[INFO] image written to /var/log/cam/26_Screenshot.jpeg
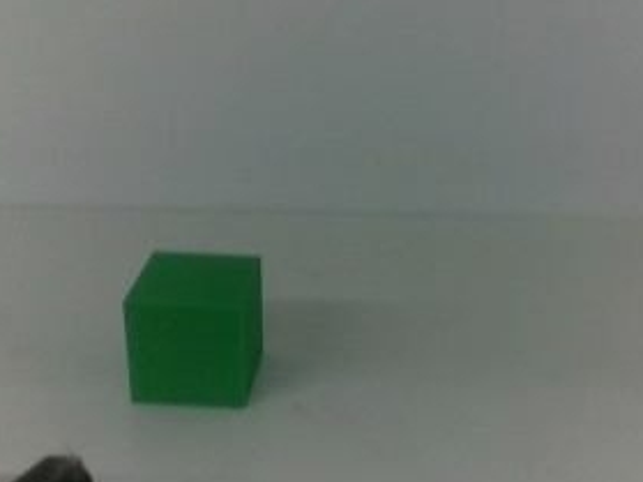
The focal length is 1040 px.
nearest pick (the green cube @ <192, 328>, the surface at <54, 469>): the surface at <54, 469>
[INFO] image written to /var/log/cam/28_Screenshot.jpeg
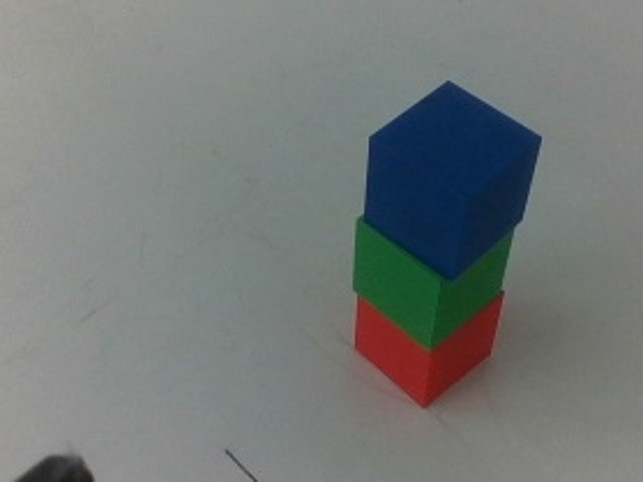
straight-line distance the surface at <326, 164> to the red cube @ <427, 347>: 18.0 centimetres
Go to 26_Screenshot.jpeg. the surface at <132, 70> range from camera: 63.9 centimetres
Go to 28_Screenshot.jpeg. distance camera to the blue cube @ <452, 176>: 39.9 centimetres
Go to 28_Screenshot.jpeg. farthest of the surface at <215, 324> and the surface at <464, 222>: the surface at <215, 324>
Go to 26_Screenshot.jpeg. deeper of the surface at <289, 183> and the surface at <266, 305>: the surface at <289, 183>
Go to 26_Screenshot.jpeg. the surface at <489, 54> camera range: 62.8 centimetres
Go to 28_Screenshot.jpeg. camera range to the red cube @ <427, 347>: 47.2 centimetres
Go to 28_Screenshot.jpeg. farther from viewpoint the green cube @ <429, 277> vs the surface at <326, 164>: the surface at <326, 164>
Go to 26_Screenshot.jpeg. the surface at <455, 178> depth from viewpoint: 66.6 centimetres
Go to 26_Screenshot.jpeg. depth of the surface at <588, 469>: 43.7 centimetres
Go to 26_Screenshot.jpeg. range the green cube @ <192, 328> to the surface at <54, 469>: 34.9 centimetres
